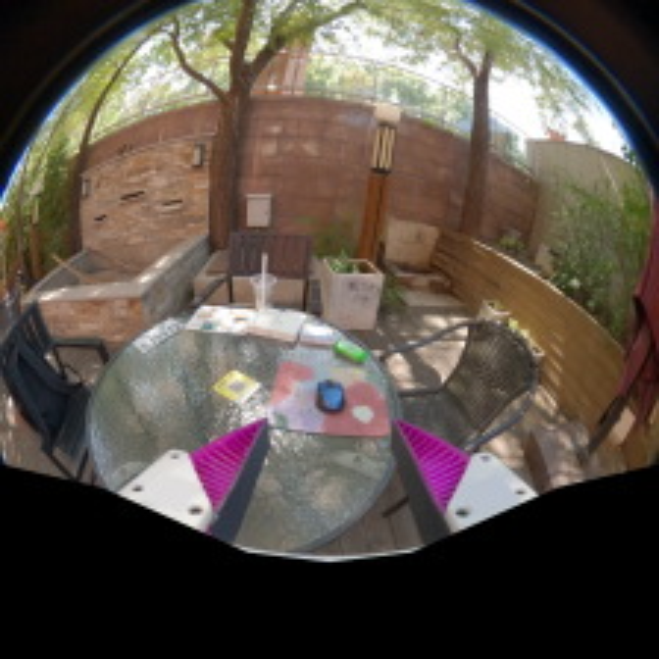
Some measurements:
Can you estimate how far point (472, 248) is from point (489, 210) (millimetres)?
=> 1569 mm.
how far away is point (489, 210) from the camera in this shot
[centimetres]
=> 343.6 cm.
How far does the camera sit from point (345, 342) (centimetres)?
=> 72.0 cm.
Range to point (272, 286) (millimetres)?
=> 817 mm.
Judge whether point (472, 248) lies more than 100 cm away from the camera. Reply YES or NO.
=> YES.
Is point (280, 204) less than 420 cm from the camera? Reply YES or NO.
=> YES.
